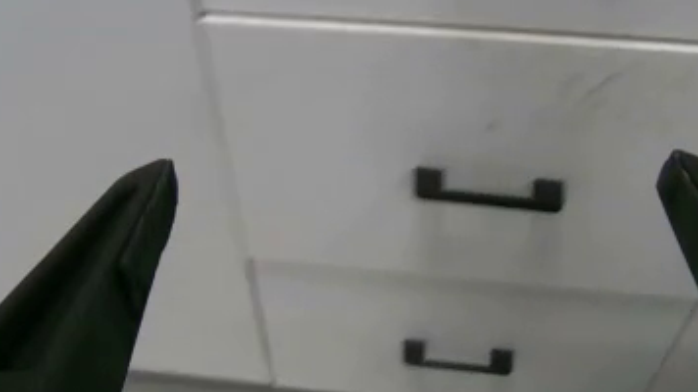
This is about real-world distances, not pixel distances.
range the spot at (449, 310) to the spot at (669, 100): 251 mm
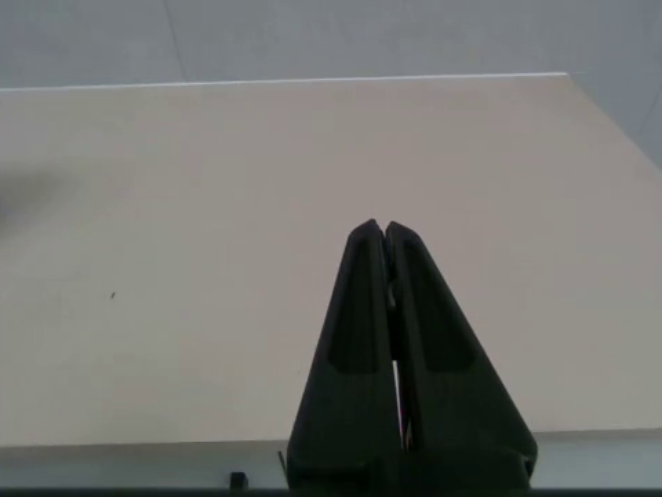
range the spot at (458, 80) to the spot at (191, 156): 427 mm
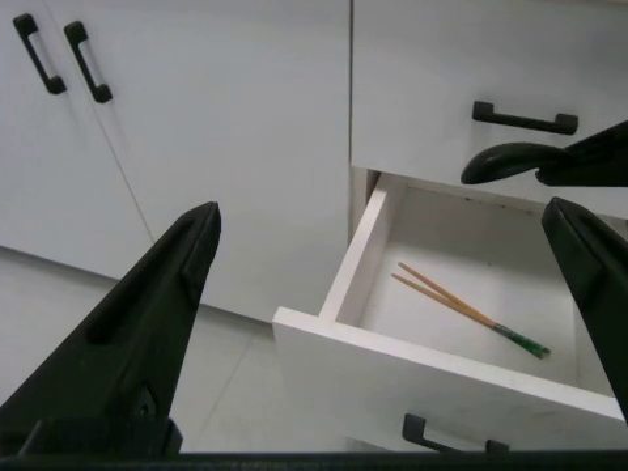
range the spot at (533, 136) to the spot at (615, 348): 403 mm
